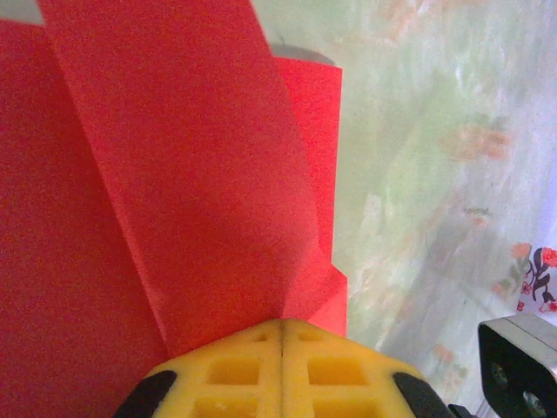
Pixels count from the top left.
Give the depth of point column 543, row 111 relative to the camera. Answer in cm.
around 35.0cm
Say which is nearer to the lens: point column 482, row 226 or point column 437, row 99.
point column 437, row 99
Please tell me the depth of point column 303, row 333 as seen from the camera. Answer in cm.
around 8.1cm
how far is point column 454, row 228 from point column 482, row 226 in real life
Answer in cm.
around 6.9cm
